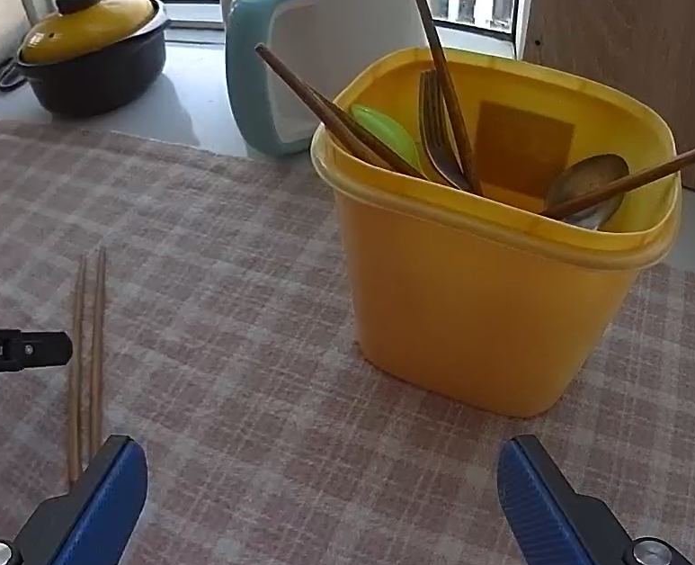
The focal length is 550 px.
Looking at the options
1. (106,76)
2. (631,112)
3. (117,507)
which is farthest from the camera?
(106,76)

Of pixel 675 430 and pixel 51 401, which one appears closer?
pixel 675 430

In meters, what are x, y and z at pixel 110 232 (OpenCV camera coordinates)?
(-0.175, -0.038, 0.382)

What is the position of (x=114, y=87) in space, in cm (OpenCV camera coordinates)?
(-22.6, -19.3, 48.6)

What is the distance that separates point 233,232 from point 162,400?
134 mm

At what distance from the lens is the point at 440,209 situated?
18.0cm

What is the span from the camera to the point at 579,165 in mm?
256

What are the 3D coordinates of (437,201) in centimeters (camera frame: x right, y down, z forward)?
(3.0, -2.7, 18.0)

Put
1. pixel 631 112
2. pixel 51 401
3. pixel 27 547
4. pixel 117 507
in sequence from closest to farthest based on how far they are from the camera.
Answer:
pixel 27 547
pixel 117 507
pixel 631 112
pixel 51 401

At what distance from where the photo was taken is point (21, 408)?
0.936 ft

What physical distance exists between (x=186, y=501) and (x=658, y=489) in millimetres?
243

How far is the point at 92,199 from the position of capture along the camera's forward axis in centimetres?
40.8

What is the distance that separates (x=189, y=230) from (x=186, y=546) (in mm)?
220

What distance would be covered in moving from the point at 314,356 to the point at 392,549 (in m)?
0.116

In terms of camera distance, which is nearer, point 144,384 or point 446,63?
point 446,63

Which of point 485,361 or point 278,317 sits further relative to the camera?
point 278,317

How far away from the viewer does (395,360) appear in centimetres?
28.0

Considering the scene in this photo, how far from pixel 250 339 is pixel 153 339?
60 mm

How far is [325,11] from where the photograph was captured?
13.59 inches

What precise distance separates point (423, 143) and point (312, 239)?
0.425 ft

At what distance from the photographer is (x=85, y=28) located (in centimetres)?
44.7

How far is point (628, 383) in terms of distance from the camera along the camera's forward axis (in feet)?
0.933

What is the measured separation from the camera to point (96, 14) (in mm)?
456
